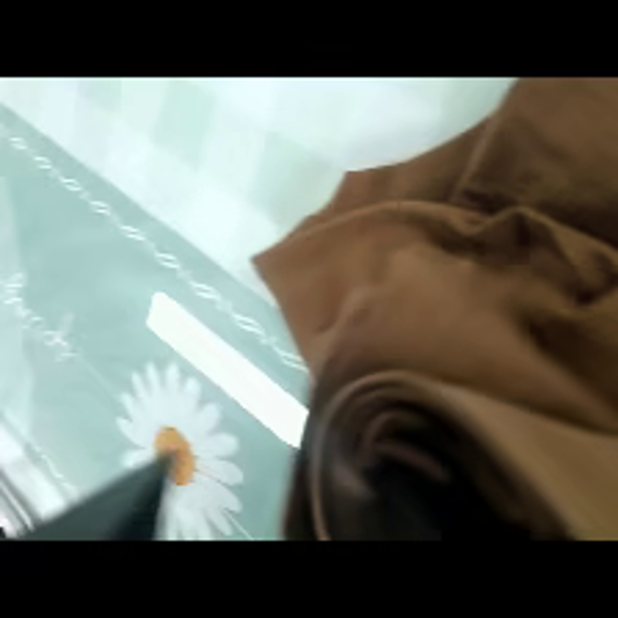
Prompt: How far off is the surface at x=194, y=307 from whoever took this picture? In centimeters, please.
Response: 37.3 cm

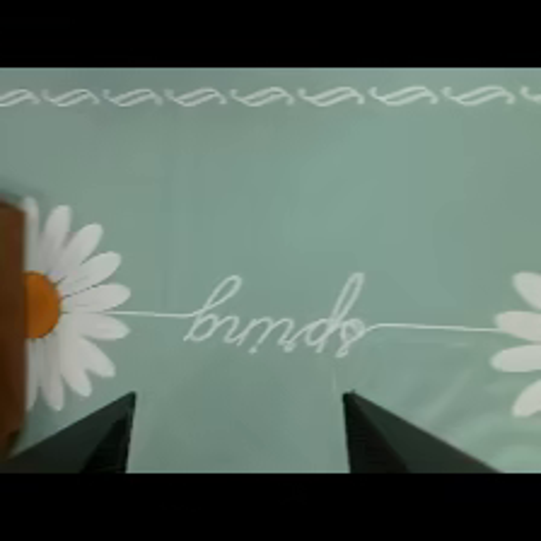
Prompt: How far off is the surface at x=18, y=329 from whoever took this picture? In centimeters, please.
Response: 33.6 cm

